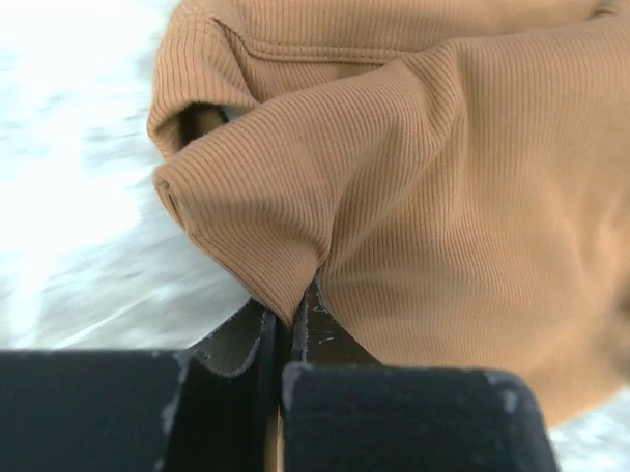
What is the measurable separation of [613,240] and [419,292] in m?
0.103

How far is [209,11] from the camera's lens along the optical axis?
0.370 ft

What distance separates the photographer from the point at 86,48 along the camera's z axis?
114 mm

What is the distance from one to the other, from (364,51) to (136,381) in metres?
0.131

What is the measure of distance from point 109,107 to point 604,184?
195 mm

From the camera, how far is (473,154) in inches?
6.07

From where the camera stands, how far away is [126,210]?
0.441 ft

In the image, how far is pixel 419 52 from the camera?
0.456 ft

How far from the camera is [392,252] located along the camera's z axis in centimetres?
16.0

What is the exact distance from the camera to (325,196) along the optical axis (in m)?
0.133

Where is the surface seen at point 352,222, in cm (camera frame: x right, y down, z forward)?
(1.4, -0.5, 14.8)

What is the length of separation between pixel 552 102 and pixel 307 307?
4.60 inches

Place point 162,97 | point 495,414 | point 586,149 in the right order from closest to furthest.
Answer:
point 495,414 → point 162,97 → point 586,149

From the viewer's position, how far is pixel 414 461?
0.029 m

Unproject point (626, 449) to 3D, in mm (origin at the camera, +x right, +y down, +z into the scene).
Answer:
(223, 153, 291)

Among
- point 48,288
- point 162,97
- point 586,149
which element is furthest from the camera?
point 586,149

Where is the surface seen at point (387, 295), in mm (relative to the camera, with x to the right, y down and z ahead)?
(30, 24, 167)

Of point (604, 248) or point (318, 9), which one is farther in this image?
point (604, 248)

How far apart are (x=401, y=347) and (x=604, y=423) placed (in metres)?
0.196

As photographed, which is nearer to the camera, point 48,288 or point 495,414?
point 495,414

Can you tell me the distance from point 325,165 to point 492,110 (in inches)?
2.59

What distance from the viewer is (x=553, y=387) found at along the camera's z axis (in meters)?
0.217

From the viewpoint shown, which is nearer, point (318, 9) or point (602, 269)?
point (318, 9)
